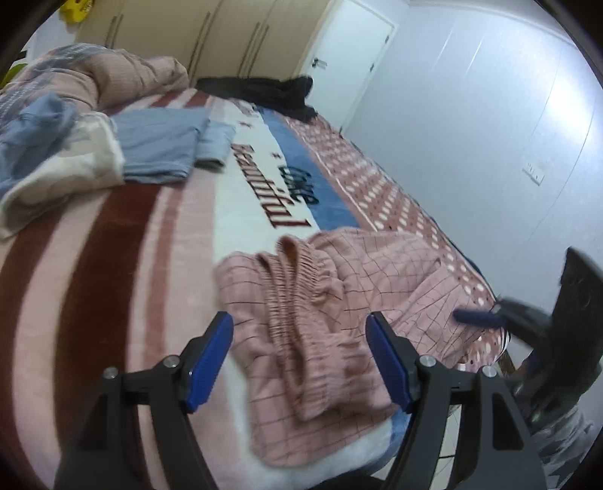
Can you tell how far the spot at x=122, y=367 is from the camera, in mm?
115 millimeters
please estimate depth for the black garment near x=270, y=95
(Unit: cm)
81.4 centimeters
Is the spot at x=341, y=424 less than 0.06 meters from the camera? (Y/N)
N
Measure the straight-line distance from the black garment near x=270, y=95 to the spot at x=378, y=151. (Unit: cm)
176.7 centimeters
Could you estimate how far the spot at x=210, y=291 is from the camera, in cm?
19.0 centimeters
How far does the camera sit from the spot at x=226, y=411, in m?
0.129 meters
